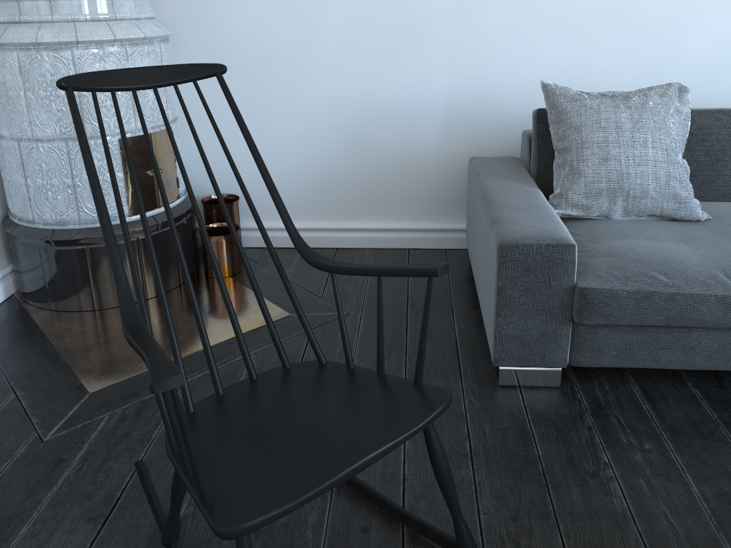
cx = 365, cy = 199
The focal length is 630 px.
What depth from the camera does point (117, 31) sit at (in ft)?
7.45

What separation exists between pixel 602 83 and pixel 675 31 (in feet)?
1.15

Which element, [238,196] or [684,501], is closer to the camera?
[684,501]

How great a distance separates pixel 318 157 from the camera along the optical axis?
2928 millimetres

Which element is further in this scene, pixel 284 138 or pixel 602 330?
pixel 284 138

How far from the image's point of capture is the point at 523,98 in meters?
2.78

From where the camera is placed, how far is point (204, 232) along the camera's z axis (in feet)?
4.73

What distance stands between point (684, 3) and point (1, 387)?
115 inches

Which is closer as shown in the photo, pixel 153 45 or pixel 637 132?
pixel 637 132

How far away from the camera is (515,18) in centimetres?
268

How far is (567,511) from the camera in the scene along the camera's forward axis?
1455 mm

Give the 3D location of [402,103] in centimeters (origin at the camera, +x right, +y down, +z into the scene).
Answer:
(17, -43, 283)

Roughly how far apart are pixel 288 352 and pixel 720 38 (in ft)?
7.18

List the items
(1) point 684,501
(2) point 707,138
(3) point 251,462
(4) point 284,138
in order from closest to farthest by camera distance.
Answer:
(3) point 251,462
(1) point 684,501
(2) point 707,138
(4) point 284,138

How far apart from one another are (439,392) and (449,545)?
0.36 m

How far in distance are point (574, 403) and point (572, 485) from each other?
0.34 m

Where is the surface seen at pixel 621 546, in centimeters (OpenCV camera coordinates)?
(55, 75, 136)

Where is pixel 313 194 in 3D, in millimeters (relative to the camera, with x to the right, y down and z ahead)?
(-246, -22, 2986)

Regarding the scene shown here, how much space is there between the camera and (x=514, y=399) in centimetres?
186

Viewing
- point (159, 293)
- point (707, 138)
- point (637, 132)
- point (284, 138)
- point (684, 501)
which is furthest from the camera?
point (284, 138)

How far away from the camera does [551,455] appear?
163 cm

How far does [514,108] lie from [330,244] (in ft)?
3.48

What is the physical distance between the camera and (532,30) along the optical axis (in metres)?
2.69
